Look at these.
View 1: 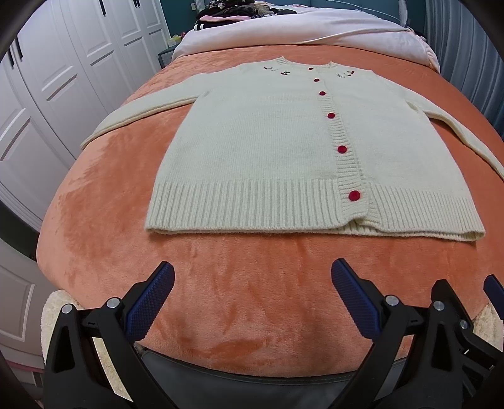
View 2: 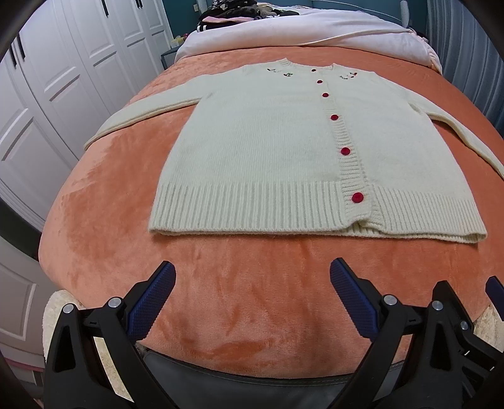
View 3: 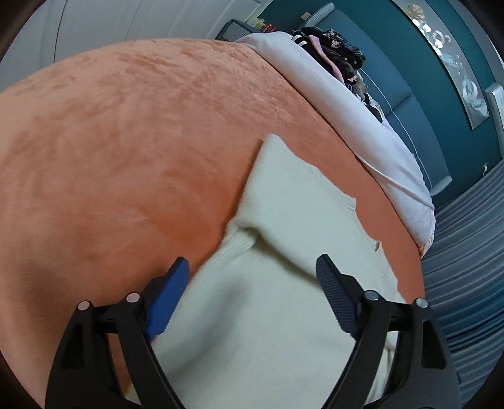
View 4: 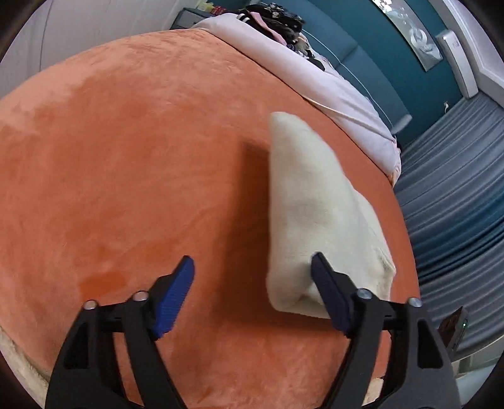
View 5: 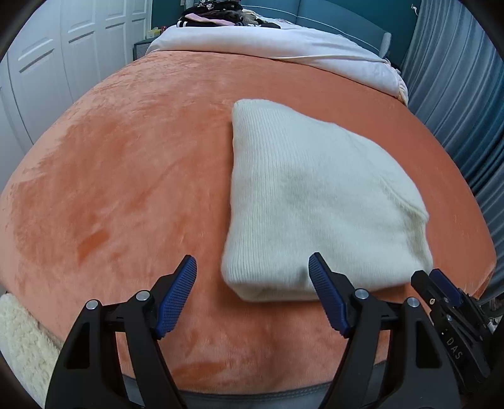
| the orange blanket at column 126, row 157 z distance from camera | 23cm |
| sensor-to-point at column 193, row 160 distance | 25cm |
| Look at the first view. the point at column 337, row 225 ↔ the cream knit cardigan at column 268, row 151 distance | 13cm |
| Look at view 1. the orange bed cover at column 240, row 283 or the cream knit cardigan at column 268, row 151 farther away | The cream knit cardigan |
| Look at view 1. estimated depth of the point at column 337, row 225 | 17cm |
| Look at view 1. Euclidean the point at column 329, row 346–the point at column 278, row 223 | 13cm |
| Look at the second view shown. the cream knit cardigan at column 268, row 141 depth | 26cm |
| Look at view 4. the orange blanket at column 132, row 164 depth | 18cm |
